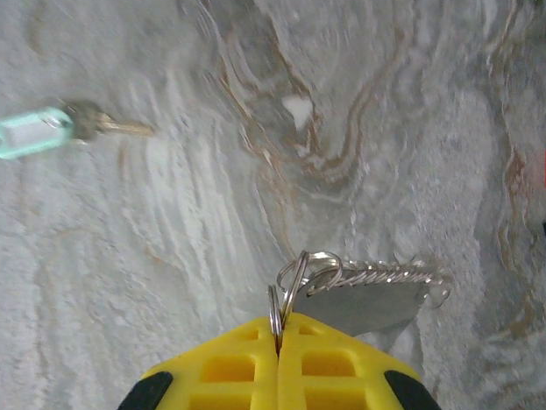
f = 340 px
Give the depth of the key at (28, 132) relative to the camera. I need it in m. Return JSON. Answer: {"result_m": 0.198}
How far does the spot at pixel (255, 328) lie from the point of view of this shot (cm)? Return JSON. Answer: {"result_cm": 8.4}
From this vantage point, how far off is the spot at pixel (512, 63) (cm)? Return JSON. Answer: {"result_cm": 24.0}
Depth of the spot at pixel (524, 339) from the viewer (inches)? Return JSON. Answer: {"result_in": 8.5}
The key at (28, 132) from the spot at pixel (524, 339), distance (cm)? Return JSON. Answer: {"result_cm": 33.0}
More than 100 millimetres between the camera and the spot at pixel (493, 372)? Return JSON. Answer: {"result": true}
